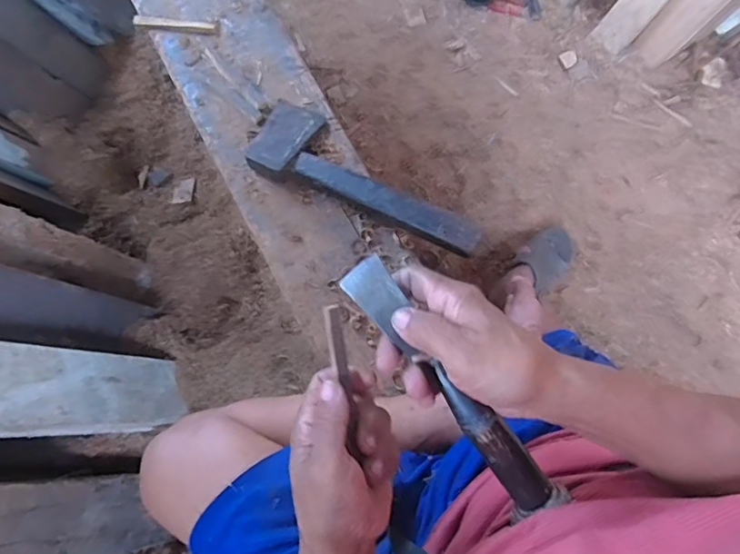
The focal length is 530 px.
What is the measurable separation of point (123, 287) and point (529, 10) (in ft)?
4.004

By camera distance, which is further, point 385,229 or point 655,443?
point 385,229

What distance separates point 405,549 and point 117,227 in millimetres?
1006

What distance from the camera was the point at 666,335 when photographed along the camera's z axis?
1262 millimetres

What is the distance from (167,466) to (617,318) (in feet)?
3.516

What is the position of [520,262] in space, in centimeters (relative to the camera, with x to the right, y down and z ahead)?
(34.9, -3.3, 123.6)

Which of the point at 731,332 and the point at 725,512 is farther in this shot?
the point at 731,332

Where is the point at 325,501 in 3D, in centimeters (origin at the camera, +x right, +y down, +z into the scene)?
(-2.9, 14.4, 34.2)

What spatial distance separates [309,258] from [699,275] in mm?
1026

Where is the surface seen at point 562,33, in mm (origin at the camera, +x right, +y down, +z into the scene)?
(495, -628, 1371)

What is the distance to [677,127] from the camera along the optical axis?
4.429ft

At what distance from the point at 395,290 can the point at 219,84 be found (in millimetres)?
519

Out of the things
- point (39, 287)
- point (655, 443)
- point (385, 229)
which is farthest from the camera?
point (39, 287)

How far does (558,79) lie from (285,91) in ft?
2.899

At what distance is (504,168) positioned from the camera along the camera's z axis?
1.347m

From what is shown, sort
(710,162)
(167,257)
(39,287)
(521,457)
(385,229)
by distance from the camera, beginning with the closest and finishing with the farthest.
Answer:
1. (521,457)
2. (385,229)
3. (39,287)
4. (167,257)
5. (710,162)

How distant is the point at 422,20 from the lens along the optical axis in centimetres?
142.5

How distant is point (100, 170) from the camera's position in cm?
119.0

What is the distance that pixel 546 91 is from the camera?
4.452ft

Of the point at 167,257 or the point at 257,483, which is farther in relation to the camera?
the point at 167,257

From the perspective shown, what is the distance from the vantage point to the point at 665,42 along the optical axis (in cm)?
129.5

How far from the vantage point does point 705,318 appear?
1.248 metres

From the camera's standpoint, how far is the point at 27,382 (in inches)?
30.09
